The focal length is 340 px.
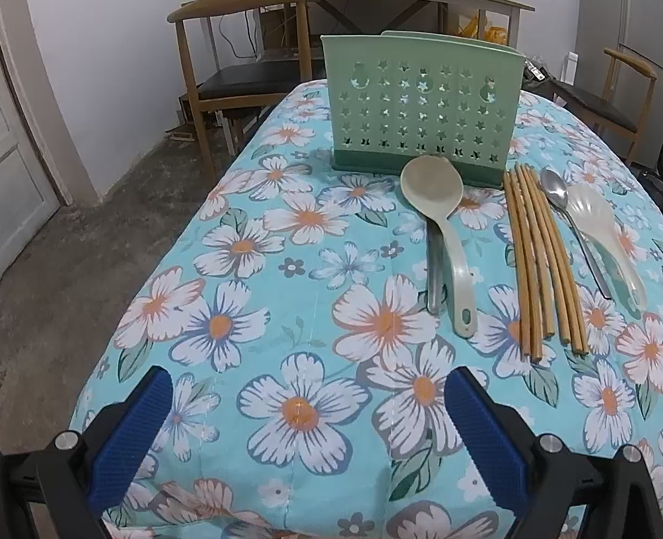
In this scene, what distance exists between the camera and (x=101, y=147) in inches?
46.83

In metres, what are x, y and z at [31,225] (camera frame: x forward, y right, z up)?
(1.068, -1.352, 0.217)

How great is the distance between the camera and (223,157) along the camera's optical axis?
55.32 inches

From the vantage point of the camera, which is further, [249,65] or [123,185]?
[123,185]

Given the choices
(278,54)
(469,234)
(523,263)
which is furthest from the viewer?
(278,54)

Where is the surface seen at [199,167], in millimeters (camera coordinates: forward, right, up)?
(1363, -577, 458)

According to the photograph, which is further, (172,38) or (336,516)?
(172,38)

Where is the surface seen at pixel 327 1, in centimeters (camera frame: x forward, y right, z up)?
(154.0, 1.5, 159.8)

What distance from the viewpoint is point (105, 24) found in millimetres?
952

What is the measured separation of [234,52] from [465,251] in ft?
6.03

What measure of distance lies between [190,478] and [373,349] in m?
0.13

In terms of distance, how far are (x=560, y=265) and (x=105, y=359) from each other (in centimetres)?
35.3

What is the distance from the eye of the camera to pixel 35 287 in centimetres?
88.4

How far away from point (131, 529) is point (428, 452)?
17.6 centimetres

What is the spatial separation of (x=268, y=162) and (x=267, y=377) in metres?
0.23

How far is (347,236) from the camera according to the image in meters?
0.26

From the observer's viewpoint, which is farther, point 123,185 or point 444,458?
point 123,185

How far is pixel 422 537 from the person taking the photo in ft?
0.40

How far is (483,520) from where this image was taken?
0.12 meters

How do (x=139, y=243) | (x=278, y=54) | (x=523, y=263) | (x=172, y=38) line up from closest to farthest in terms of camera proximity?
(x=523, y=263) → (x=139, y=243) → (x=278, y=54) → (x=172, y=38)

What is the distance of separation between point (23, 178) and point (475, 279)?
1.68 meters

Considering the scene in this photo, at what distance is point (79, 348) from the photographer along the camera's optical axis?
2.390ft

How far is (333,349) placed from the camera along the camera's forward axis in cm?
19.5
